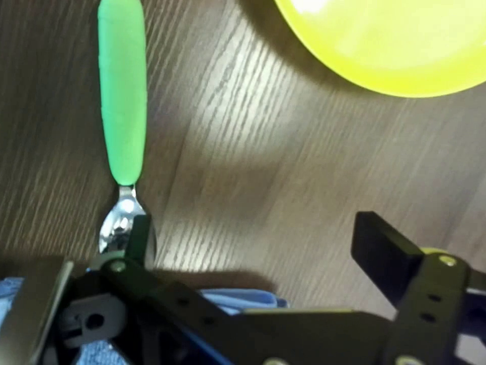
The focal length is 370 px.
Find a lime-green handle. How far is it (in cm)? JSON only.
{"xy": [121, 18], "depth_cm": 16.1}
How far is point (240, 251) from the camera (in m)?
0.216
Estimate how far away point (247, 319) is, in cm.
9.2
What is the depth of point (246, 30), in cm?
18.6
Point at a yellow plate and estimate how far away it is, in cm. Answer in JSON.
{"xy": [415, 48], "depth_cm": 20.1}
